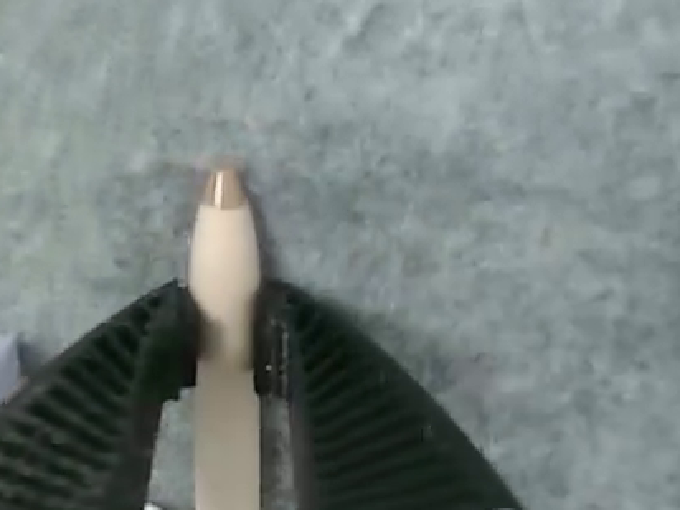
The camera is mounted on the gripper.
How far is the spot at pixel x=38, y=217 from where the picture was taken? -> In camera coordinates, the spot at pixel x=38, y=217 has a depth of 0.117 metres.
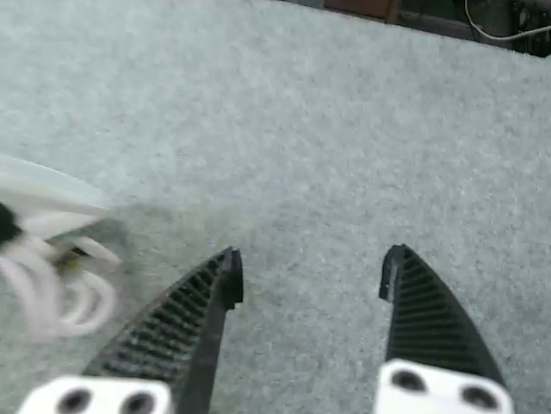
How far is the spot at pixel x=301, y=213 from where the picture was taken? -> In camera coordinates, the spot at pixel x=301, y=213 has a depth of 0.300 metres.
